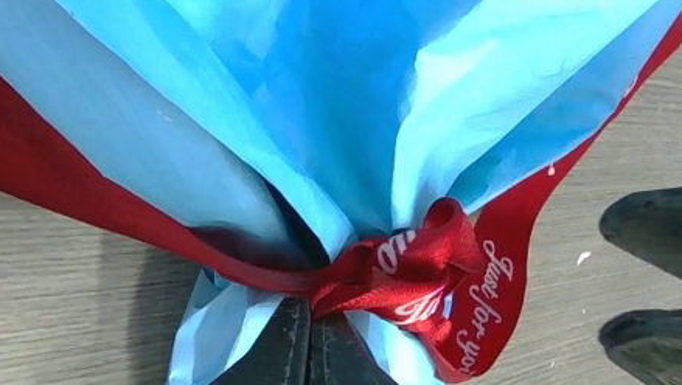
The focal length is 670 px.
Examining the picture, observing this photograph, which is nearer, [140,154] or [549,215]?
[140,154]

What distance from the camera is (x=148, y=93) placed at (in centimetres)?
11.5

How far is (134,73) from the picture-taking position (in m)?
0.11

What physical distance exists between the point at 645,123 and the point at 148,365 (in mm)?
268

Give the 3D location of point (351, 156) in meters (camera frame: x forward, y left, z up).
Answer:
(0.133, -0.002, 0.007)

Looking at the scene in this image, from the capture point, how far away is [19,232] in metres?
0.17

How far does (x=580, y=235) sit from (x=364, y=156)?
9.37 inches

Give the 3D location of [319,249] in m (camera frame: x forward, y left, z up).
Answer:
(0.146, 0.005, -0.012)

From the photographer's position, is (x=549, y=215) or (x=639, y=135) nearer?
(x=549, y=215)

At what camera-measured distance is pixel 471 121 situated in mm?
131

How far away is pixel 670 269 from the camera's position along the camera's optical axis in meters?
0.17

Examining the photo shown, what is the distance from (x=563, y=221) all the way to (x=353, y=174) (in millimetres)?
217

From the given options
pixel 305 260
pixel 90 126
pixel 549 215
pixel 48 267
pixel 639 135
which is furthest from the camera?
pixel 639 135

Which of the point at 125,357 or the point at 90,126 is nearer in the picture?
the point at 90,126

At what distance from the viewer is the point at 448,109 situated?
0.12 metres

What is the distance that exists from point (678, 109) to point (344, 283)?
285mm

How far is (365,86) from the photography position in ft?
0.41

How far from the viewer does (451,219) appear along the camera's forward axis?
14.3 cm

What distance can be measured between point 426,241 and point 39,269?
10.3cm

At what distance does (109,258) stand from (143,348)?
0.03 metres

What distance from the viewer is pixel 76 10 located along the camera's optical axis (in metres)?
0.10

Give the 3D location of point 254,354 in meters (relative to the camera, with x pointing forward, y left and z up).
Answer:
(0.105, 0.014, -0.026)

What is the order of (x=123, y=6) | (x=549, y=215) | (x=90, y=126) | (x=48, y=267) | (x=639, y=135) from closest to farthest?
(x=123, y=6) < (x=90, y=126) < (x=48, y=267) < (x=549, y=215) < (x=639, y=135)
